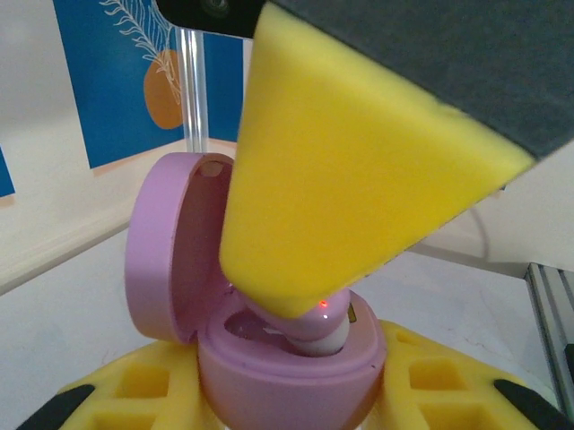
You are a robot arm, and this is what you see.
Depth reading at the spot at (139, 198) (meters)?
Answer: 0.057 m
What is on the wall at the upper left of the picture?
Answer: It is a blue poster with an orange shape and a pale leafy drawing.
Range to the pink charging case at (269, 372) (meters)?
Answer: 0.057 m
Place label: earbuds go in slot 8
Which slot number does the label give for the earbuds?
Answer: Slot 8
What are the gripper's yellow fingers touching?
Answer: They are touching a small pink earbud and its charging case.
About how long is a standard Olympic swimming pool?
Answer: A standard Olympic swimming pool is 50 metres long.
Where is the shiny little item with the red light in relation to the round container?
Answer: In the open container
